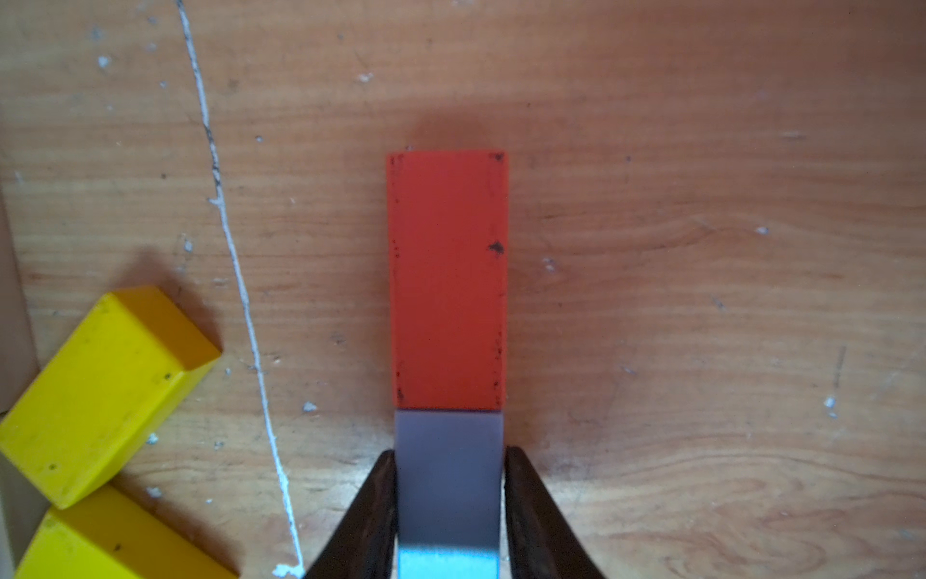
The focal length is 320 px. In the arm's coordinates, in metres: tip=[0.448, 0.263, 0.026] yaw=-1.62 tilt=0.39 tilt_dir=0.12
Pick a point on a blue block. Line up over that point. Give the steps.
Blue block: pixel (449, 501)
Spot straight below the gripper: (455, 467)
Error right in the image ≈ -0.001 m
Error up in the image ≈ -0.001 m
Image right, in the arm's axes = (cos(yaw), sin(yaw)) = (cos(-1.62), sin(-1.62)) = (-0.049, -0.999)
Image up, in the arm's axes = (-sin(yaw), cos(yaw)) = (0.999, -0.049)
Move = error right × image right + error up × image up = -0.001 × (-0.049, -0.999) + (-0.001) × (0.999, -0.049) = (-0.001, 0.001) m
New position = tip + move = (0.448, 0.263) + (-0.001, 0.001) = (0.447, 0.264) m
Distance to move = √((-0.001)² + 0.001²) = 0.001 m
Lined up before moving (within 0.02 m)? 0.001 < 0.02, so yes
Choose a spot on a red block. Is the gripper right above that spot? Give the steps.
Red block: pixel (446, 281)
Spot straight below the gripper: (455, 467)
Error right in the image ≈ -0.002 m
Error up in the image ≈ 0.052 m
Image right, in the arm's axes = (cos(yaw), sin(yaw)) = (cos(-1.62), sin(-1.62)) = (-0.049, -0.999)
Image up, in the arm's axes = (-sin(yaw), cos(yaw)) = (0.999, -0.049)
Move = error right × image right + error up × image up = -0.002 × (-0.049, -0.999) + 0.052 × (0.999, -0.049) = (0.052, -0.001) m
New position = tip + move = (0.448, 0.263) + (0.052, -0.001) = (0.500, 0.262) m
Distance to move = √(0.052² + (-0.001)²) = 0.052 m
Lined up (within 0.02 m)? 0.052 ≥ 0.02, so no
